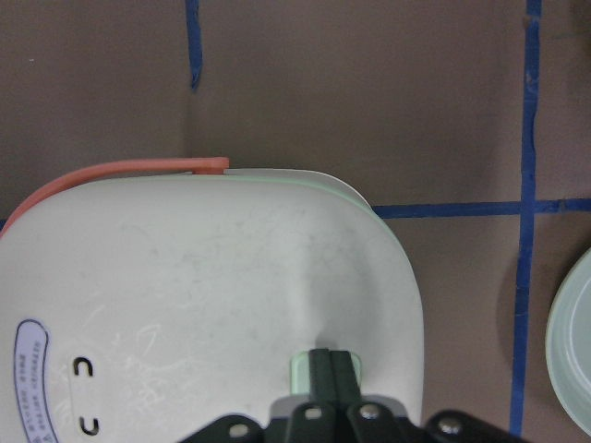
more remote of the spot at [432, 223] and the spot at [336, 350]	the spot at [432, 223]
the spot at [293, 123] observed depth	12.7 inches
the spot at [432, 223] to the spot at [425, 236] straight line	0.4 inches
